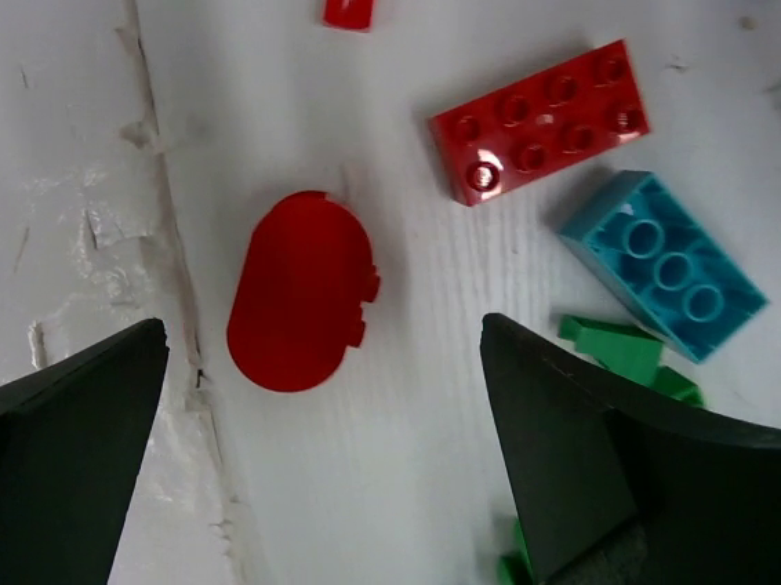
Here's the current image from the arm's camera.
Which edge of the image, right or left, is the glossy red plastic brick at (577, 109) closer to than the gripper is? Right.
Would at least one of these be false in the camera view: 'the small teal brick at (632, 233) is left of the gripper', 'the gripper is right of the small teal brick at (632, 233)'? Yes.
